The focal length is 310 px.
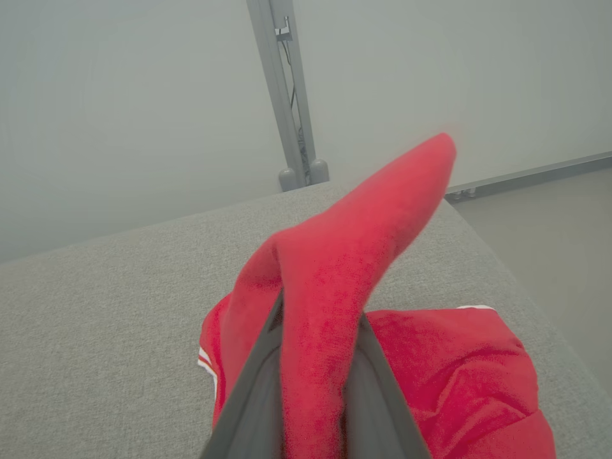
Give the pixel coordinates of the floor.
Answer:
[605, 267]

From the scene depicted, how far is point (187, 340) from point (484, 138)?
69.5cm

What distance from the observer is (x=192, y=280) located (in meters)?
0.320

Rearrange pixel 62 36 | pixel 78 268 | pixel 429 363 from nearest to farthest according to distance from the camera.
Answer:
1. pixel 429 363
2. pixel 78 268
3. pixel 62 36

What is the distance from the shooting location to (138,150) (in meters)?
0.605

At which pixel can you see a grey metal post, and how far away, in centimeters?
(287,95), 59.3 centimeters

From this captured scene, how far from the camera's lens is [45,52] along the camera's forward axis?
1.599ft

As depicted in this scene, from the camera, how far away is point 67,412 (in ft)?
0.759

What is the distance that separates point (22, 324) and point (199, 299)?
0.190 meters

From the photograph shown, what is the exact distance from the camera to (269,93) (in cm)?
58.2

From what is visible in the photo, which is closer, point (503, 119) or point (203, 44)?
point (203, 44)

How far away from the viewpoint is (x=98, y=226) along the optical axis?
0.690 meters

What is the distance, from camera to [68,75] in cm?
51.2

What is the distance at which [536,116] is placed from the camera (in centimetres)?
64.8

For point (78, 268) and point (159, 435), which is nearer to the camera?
point (159, 435)

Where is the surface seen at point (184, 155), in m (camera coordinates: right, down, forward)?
(-0.236, -0.141, 0.625)

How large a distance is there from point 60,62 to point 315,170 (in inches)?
17.90

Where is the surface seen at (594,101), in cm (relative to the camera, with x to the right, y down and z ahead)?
(58.5, -26.1, 62.7)

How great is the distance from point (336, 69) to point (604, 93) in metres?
0.546
